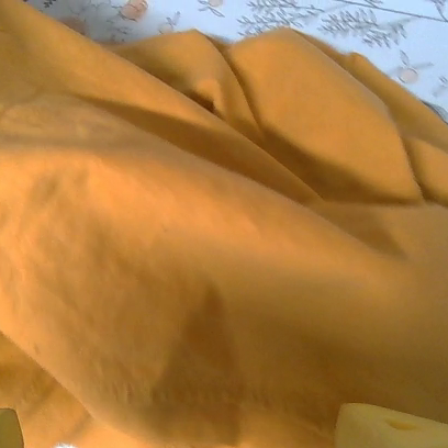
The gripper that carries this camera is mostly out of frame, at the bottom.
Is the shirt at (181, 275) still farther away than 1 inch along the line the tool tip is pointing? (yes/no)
Yes
